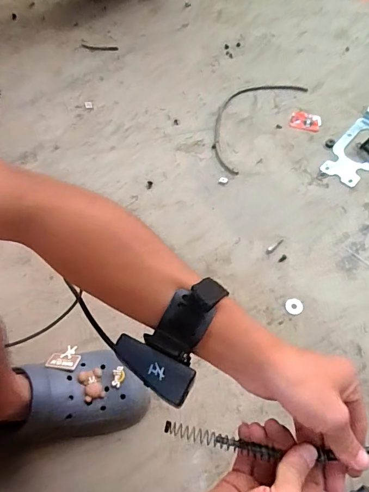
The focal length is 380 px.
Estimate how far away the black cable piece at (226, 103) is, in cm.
90.7
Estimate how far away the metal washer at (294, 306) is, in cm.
66.1
